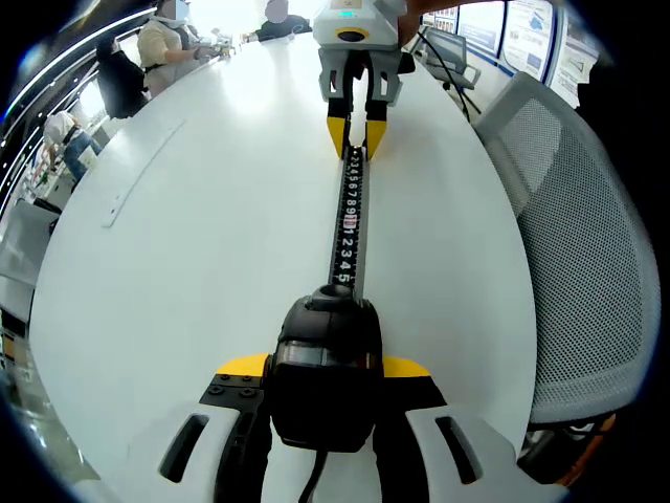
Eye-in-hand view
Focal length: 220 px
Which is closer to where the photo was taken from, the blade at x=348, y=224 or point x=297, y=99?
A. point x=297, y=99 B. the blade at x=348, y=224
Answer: B
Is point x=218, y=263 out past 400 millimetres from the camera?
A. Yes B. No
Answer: B
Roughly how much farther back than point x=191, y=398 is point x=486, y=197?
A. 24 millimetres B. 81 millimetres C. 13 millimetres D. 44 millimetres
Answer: B
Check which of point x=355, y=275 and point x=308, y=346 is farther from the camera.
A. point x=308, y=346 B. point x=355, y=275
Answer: B
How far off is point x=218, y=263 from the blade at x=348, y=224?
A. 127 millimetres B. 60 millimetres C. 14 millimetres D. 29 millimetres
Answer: A
